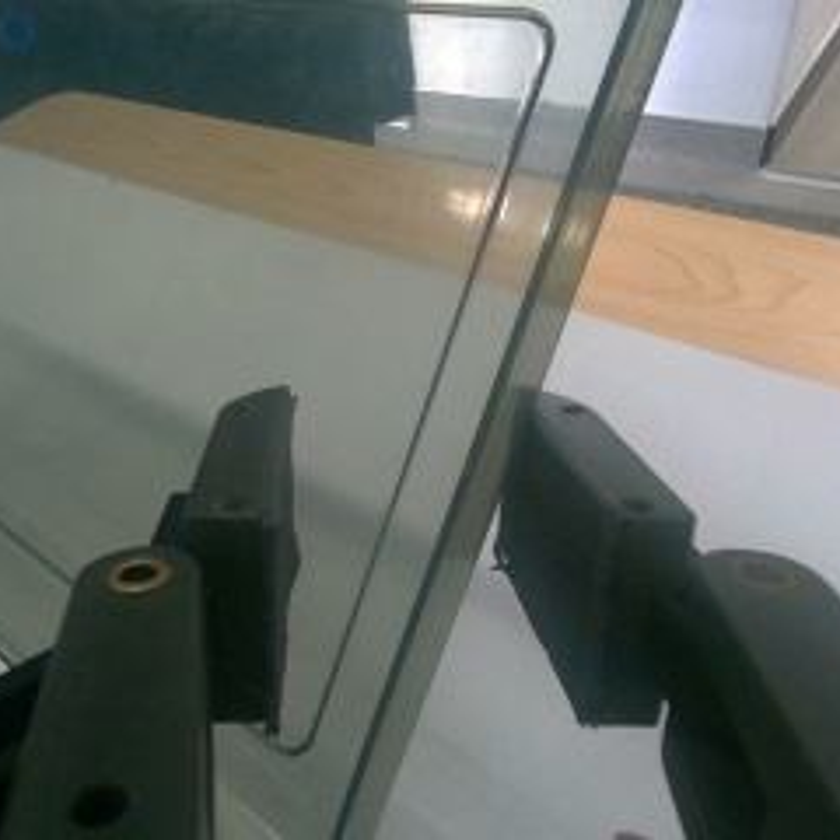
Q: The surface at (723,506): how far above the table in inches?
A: Measured up from the table, the surface at (723,506) is at 0.0in.
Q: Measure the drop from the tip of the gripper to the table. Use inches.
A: To bring its tips level with the table, the hand must descend 2.6in.
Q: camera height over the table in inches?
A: The lens's height over the table is 5.9in.
